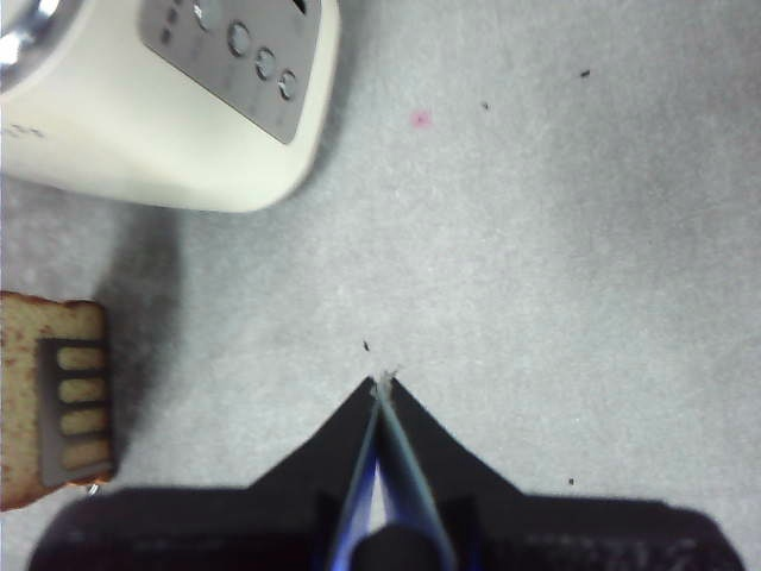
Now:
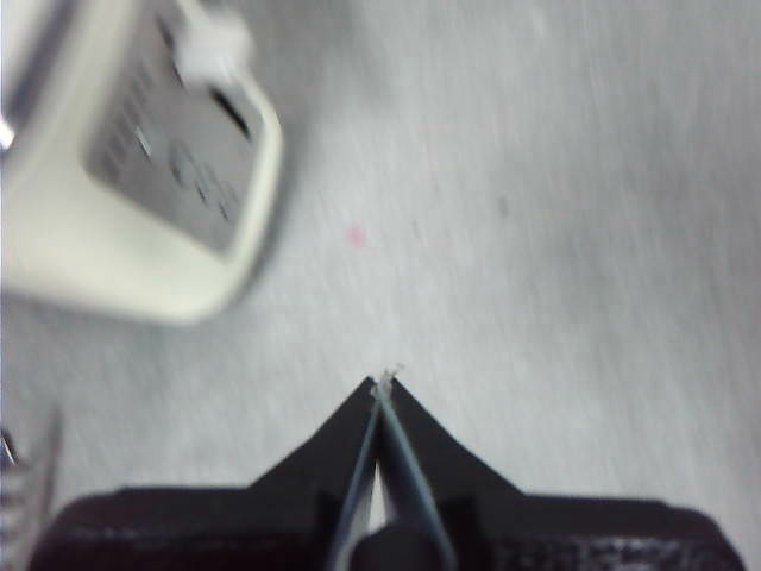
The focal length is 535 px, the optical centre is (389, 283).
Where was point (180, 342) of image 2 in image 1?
[248, 233]
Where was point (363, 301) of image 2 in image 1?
[428, 188]
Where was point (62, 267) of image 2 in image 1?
[127, 143]
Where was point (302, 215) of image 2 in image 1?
[364, 99]
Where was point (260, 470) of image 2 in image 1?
[330, 355]
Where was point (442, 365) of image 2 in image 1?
[512, 253]
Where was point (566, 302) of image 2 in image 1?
[654, 182]
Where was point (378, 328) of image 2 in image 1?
[445, 216]
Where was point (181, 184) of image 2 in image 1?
[237, 56]
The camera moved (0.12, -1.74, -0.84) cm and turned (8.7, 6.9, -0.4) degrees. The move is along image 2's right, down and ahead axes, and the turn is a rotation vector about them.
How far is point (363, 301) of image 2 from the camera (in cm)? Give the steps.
Match in image 1: (428, 188)
Lens distortion: small
With the camera's turn undone = (428, 188) rotated by (-8.7, -6.9, 0.4) degrees = (364, 270)
Parallax in y = 270 - 301 = -31 px
Pixels from centre = 270 - 283 = -13 px
Depth = (focal length * move down - pixels from centre * move ahead) / parallax = (535 * (-1.74) - (-13) * (-0.84)) / (-31) = (-930.9 - 10.92) / (-31) = -941.82 / (-31) = 30.4 cm
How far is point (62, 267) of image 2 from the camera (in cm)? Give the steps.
Match in image 1: (127, 143)
Lens distortion: small
With the camera's turn undone = (127, 143) rotated by (-8.7, -6.9, 0.4) degrees = (52, 218)
Parallax in y = 218 - 267 = -49 px
Pixels from centre = 218 - 283 = -65 px
Depth = (focal length * move down - pixels from centre * move ahead) / parallax = (535 * (-1.74) - (-65) * (-0.84)) / (-49) = (-930.9 - 54.6) / (-49) = -985.5 / (-49) = 20.1 cm
